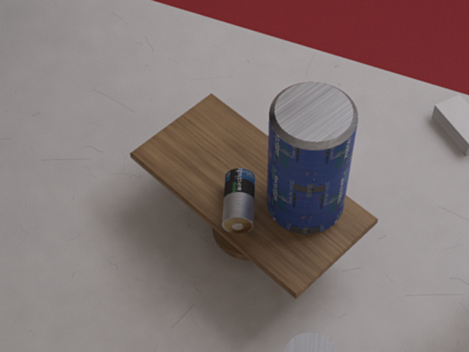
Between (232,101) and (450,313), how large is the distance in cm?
31.6

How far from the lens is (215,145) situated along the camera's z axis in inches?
28.82

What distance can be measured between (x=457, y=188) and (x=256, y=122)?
0.21 m

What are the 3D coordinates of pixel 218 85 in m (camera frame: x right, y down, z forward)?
(-0.017, -0.098, 0.873)

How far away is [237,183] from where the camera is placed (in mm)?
674

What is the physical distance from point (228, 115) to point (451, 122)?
0.23 metres

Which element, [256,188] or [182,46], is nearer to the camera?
[256,188]

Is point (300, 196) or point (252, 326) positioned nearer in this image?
point (300, 196)

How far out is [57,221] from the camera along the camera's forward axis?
773 millimetres

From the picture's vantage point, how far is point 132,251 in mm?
751

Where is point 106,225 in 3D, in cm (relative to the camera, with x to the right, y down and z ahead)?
(-12.2, 4.7, 76.9)

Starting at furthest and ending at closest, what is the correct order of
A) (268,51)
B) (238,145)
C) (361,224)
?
1. (268,51)
2. (238,145)
3. (361,224)

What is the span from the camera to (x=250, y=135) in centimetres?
73.9

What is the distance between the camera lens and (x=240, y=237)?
67.4 cm

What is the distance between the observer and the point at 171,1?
7.100ft

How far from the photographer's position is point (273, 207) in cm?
66.5

